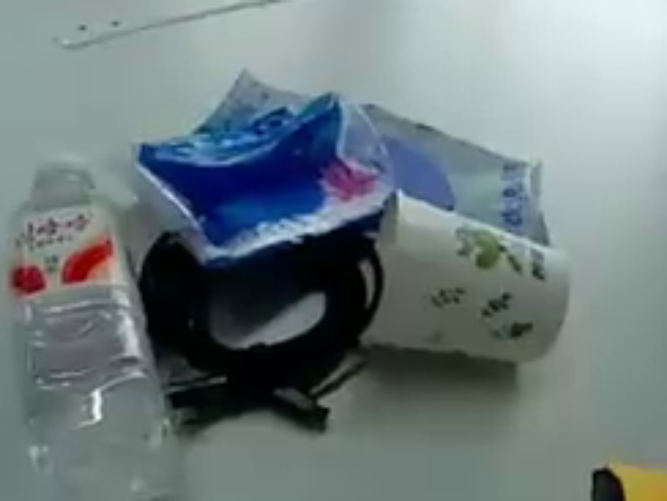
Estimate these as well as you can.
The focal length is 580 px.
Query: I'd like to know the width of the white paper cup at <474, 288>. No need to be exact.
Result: 0.05 metres
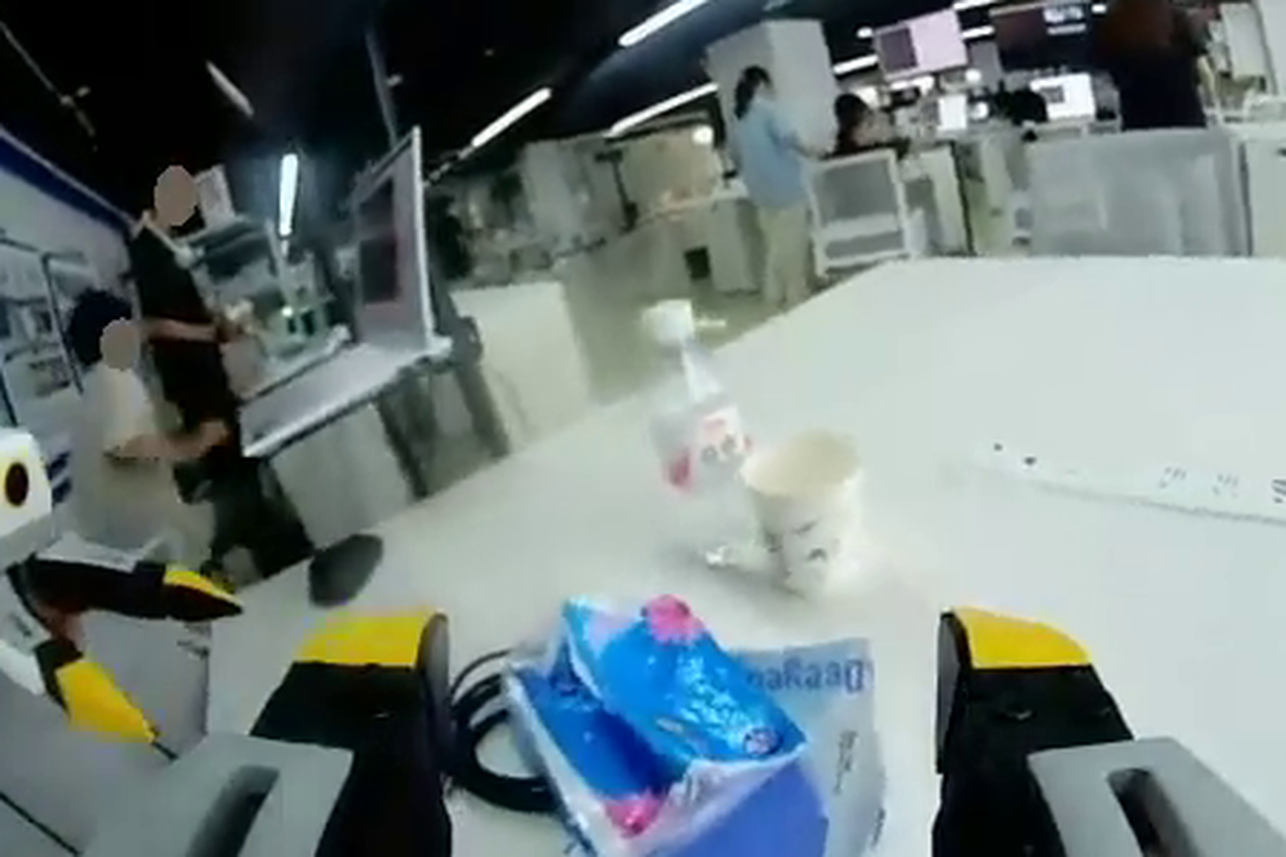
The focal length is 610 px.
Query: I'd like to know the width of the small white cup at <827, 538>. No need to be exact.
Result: 0.06 metres
